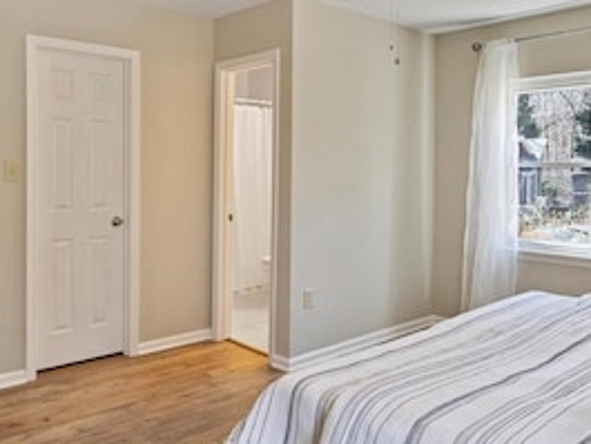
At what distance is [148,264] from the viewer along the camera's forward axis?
418 centimetres

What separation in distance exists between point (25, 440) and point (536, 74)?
391cm

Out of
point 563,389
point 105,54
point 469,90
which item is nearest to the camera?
point 563,389

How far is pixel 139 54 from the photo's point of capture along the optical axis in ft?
12.9

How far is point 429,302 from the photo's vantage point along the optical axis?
16.3 feet

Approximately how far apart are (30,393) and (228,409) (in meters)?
1.16

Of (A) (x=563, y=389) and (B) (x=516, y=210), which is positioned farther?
(B) (x=516, y=210)

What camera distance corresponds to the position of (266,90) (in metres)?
6.34

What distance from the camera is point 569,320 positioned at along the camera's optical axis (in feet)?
8.31

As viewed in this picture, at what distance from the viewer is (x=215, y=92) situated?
14.2 ft

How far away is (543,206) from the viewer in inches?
168

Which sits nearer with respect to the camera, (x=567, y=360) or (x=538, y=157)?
(x=567, y=360)

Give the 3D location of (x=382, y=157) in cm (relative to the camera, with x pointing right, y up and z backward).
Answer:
(67, 51, -442)

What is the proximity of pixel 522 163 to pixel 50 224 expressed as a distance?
3.33 m

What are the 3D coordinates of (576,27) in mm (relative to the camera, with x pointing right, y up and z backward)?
(1953, 1355, -3923)

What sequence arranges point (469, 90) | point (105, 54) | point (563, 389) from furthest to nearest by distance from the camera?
point (469, 90) → point (105, 54) → point (563, 389)

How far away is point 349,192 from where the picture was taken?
4.19 meters

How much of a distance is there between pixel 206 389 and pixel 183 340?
87 centimetres

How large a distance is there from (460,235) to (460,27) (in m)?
1.66

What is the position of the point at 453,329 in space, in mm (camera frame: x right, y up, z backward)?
(641, -420, -2392)

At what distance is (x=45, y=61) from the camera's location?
3.60 meters

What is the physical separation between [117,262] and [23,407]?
3.52 ft

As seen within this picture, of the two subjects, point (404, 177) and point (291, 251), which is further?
point (404, 177)
